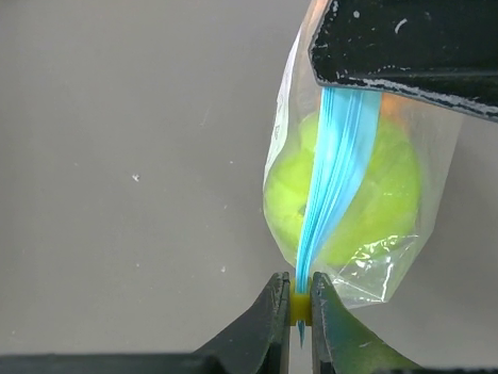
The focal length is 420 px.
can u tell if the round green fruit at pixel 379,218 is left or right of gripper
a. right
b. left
a
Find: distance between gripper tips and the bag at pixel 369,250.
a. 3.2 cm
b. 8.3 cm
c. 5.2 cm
c
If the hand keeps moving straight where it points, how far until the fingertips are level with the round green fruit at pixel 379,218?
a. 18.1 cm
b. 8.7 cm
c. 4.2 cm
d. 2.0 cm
c
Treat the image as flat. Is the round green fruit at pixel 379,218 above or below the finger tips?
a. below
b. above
b
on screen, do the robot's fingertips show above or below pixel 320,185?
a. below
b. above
a
